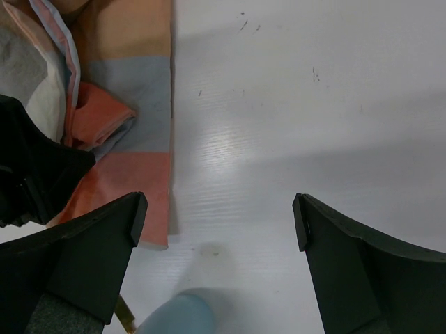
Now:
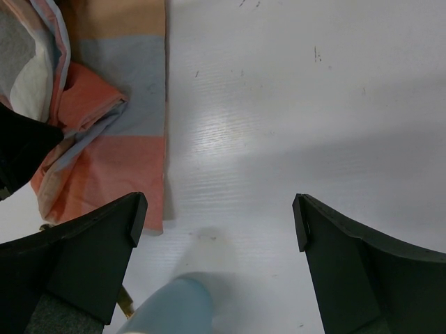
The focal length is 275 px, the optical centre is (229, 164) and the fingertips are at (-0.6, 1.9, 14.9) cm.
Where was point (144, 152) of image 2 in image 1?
[150, 167]
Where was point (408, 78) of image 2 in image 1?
[404, 96]
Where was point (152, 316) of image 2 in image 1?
[154, 332]
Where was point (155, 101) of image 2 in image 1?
[161, 118]
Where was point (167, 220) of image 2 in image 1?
[172, 235]
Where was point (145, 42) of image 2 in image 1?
[152, 63]
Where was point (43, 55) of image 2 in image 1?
[55, 75]
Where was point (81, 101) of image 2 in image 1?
[93, 118]
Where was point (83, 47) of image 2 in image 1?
[93, 68]
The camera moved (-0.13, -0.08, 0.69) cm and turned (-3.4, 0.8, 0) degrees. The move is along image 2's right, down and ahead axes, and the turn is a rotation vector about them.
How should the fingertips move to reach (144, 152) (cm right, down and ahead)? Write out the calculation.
In image 1: (150, 167)
Lens distortion: small
Without the rotation = (150, 167) rotated by (3.4, -0.8, 0) degrees = (146, 151)
Disparity in x = 146 − 144 = 2 px, too small to triangulate
Depth by eye ≈ 29.0 cm
Right of the camera = (x − centre x) × depth / focal length = (144 − 229) × 29.0 / 275 = -9.0 cm
Down from the camera = (y − centre y) × depth / focal length = (152 − 164) × 29.0 / 275 = -1.3 cm
From the fingertips = (right, down, depth) − fingertips = (-9.0, -1.3, 29.0) − (-0.6, 1.9, 14.9) = (-8.4, -3.2, 14.1) cm
Between the fingers? no
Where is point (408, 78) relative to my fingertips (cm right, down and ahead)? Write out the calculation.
In image 1: (404, 96)
Lens distortion: small
Without the rotation = (404, 96) rotated by (3.4, -0.8, 0) degrees = (401, 79)
Disparity in x = 401 − 408 = -7 px, too small to triangulate
Depth by eye ≈ 23.8 cm
Right of the camera ≈ 15.7 cm
Down from the camera ≈ -7.6 cm
From the fingertips = (right, down, depth) − fingertips = (15.7, -7.6, 23.8) − (-0.6, 1.9, 14.9) = (16.3, -9.5, 8.9) cm
Between the fingers? no
